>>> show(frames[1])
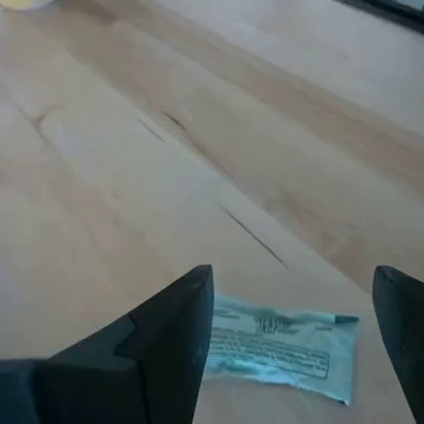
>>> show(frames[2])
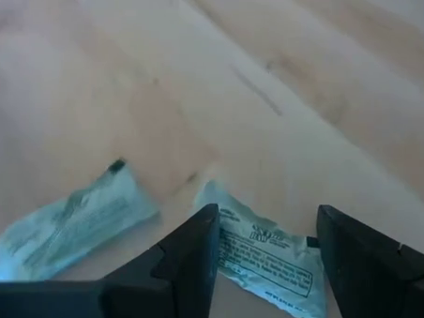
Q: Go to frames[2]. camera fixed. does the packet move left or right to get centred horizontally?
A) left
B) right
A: B
